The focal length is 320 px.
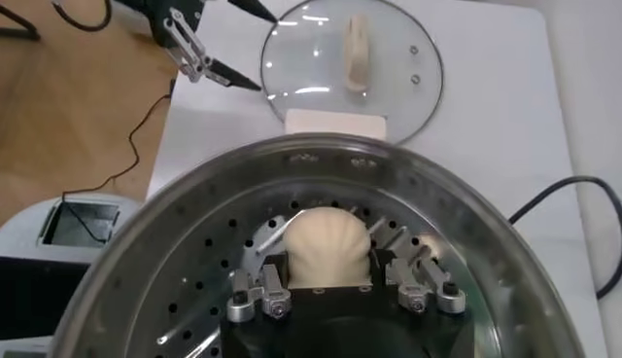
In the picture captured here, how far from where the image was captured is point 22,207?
3.756ft

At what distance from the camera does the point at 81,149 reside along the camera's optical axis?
1227mm

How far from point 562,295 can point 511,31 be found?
1.341ft

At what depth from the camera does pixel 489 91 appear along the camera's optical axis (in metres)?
0.483

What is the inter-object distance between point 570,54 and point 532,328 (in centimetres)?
48.4

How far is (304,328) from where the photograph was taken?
136 mm

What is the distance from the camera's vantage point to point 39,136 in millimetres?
1234

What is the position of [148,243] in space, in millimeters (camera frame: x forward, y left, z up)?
(206, 107, -38)

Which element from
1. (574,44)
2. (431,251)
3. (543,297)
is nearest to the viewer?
(543,297)

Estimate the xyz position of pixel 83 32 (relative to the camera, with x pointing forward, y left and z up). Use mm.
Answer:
(1397, 1018, 672)

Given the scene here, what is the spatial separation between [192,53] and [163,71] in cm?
123.6

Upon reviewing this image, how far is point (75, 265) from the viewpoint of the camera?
2.576ft

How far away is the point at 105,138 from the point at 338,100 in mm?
1159

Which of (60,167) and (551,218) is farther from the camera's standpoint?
(60,167)

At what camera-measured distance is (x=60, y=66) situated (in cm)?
133.6

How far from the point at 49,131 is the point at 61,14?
0.566 m

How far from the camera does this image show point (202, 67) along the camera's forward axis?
0.312 meters

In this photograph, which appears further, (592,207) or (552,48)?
(552,48)

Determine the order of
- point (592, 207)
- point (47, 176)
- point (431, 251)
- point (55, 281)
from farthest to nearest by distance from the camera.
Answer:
point (47, 176)
point (55, 281)
point (592, 207)
point (431, 251)

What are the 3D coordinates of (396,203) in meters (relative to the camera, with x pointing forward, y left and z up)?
(0.261, -0.067, -0.015)

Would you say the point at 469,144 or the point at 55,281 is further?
the point at 55,281

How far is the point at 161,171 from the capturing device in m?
0.433

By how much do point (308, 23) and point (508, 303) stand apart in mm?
459
